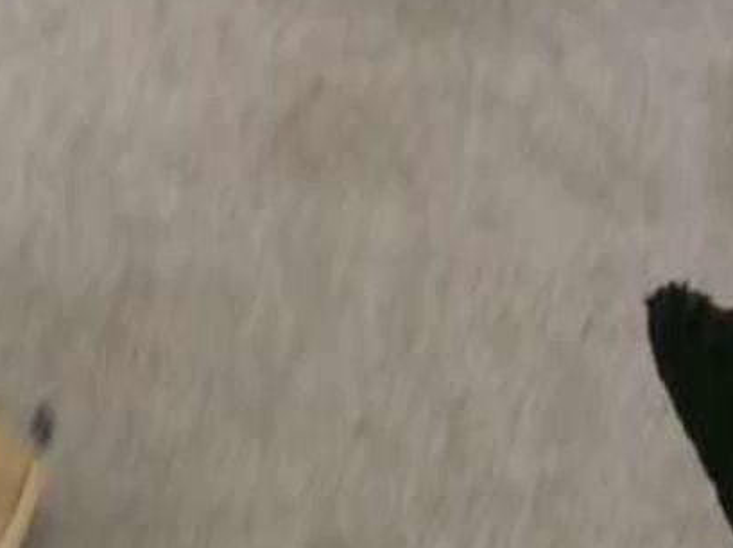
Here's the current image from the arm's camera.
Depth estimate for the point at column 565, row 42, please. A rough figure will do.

Roughly 48 centimeters

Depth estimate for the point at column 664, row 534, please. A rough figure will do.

Roughly 37 centimeters

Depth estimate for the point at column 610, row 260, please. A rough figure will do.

Roughly 43 centimeters

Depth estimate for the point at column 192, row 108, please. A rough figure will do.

Roughly 33 centimeters

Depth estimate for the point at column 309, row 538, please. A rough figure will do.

Roughly 29 centimeters

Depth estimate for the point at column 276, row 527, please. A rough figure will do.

Roughly 28 centimeters

